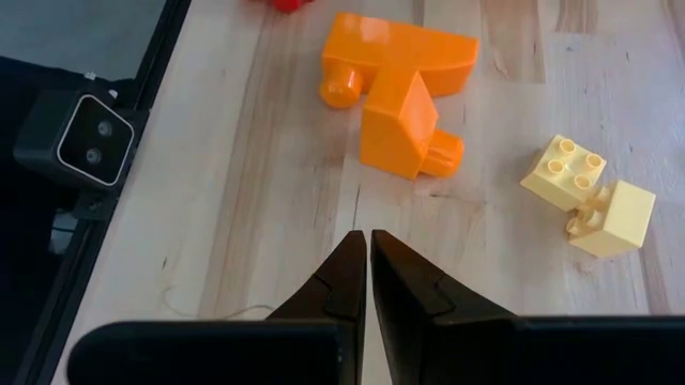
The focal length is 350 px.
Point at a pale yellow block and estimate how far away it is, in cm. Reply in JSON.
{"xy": [607, 228], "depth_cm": 17.4}
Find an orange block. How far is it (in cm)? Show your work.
Location: (405, 148)
Edges: (398, 175), (427, 87)
Apparent span = √((427 - 398)² + (175 - 87)²) = 93 px
Actual span ≈ 5.5 cm
Distance from the camera = focal length · actual span / apparent span = 350 · 5.5 / 93 = 20.7 cm
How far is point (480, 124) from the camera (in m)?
0.232
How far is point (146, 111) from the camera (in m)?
0.241
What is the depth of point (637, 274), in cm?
19.6
